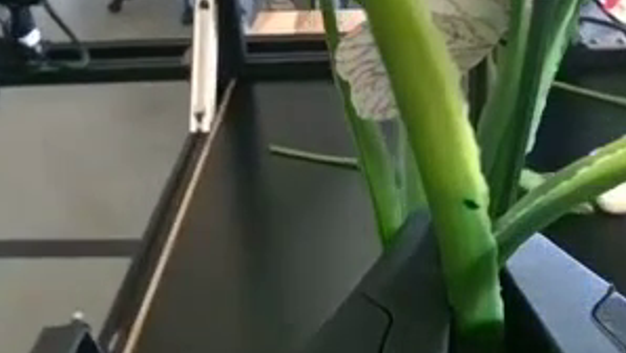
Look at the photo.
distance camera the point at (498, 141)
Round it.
4 inches

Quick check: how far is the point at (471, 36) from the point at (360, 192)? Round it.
19 inches

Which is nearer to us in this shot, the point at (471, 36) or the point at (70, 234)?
the point at (471, 36)

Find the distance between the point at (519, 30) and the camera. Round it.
4 inches

